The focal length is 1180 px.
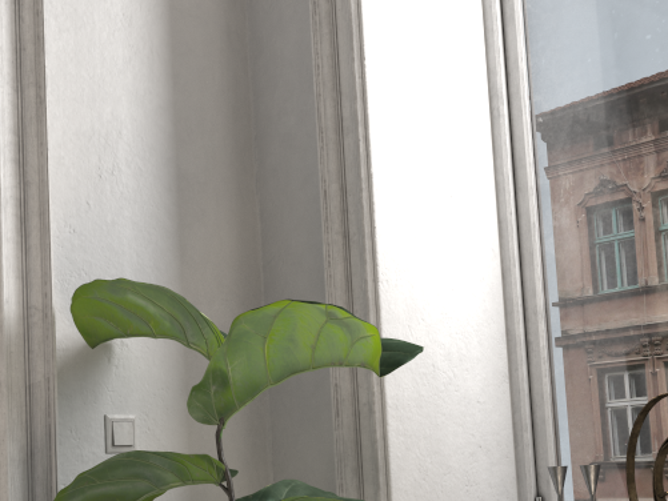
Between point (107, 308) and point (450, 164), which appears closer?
point (107, 308)

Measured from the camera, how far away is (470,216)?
2842 mm

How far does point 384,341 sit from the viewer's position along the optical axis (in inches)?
81.2

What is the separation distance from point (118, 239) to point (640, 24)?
1.28 metres

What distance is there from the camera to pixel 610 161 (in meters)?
2.79

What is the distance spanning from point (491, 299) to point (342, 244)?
0.45 meters

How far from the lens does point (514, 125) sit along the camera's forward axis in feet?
9.71

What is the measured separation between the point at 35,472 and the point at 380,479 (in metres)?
0.72

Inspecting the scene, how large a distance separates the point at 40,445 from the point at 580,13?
63.4 inches

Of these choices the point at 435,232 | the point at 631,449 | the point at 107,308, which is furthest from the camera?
the point at 435,232

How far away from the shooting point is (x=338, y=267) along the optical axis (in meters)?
2.60

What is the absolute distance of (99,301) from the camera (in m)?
2.31

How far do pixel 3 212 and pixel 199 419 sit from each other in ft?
1.90

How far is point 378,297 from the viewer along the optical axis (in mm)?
2555

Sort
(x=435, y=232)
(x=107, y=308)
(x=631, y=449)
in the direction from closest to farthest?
(x=107, y=308)
(x=631, y=449)
(x=435, y=232)

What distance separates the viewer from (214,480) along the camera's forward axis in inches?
84.6

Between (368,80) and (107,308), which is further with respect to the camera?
(368,80)

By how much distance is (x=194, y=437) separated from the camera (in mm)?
2580

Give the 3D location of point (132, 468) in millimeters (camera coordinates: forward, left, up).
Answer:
(2165, 375, -406)

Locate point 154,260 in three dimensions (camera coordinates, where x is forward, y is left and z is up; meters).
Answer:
(2.59, 0.40, -0.02)

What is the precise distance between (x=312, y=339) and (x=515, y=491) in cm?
98

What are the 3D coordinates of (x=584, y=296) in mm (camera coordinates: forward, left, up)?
(2791, -584, -109)

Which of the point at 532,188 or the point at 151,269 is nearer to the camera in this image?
the point at 151,269
